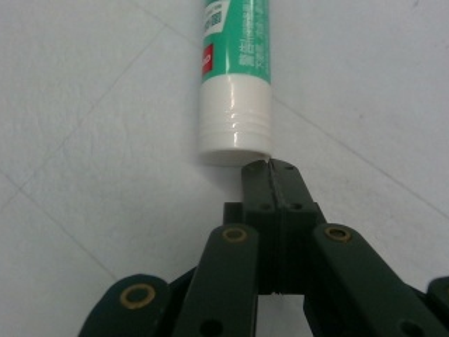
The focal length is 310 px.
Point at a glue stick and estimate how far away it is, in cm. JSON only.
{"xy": [235, 125], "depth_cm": 10.8}
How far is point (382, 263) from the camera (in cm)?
6.0
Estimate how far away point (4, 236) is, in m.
0.119
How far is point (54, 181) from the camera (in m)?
0.122
